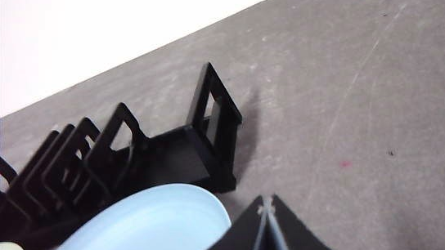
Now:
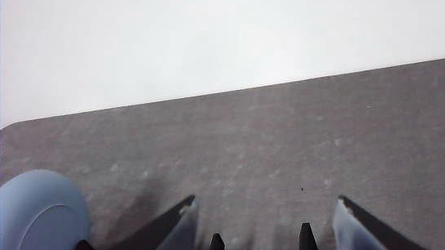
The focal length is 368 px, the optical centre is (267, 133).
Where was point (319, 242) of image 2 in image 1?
[241, 106]
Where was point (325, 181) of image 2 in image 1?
[251, 67]
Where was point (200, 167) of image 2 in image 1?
[134, 99]
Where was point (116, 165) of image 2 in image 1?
[57, 124]
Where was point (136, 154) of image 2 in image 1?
[76, 111]
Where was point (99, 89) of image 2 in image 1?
[44, 72]
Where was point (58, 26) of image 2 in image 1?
out of view
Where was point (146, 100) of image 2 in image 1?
[92, 75]
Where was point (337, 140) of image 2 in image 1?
[263, 38]
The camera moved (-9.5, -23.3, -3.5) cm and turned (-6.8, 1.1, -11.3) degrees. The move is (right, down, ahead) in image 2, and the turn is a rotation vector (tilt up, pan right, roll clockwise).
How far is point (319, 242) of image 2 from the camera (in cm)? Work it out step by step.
Same point in image 1: (241, 106)
Lens distortion: small
With the camera's turn undone = (241, 106) rotated by (6.8, -1.1, 11.3) degrees = (244, 56)
Disparity in y = 56 - 242 = -186 px
Pixels from centre = 56 - 133 = -77 px
Depth = (focal length * move down - pixels from centre * move ahead) / disparity = (368 * (-23.3) - (-77) * (-3.5)) / (-186) = (-8574.4 - 269.5) / (-186) = -8843.9 / (-186) = 47.5 cm
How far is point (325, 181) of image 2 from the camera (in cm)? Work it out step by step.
Same point in image 1: (251, 67)
Lens distortion: small
With the camera's turn undone = (251, 67) rotated by (6.8, -1.1, 11.3) degrees = (261, 18)
Disparity in y = 18 - 181 = -163 px
Pixels from centre = 18 - 133 = -115 px
Depth = (focal length * move down - pixels from centre * move ahead) / disparity = (368 * (-23.3) - (-115) * (-3.5)) / (-163) = (-8574.4 - 402.5) / (-163) = -8976.9 / (-163) = 55.1 cm
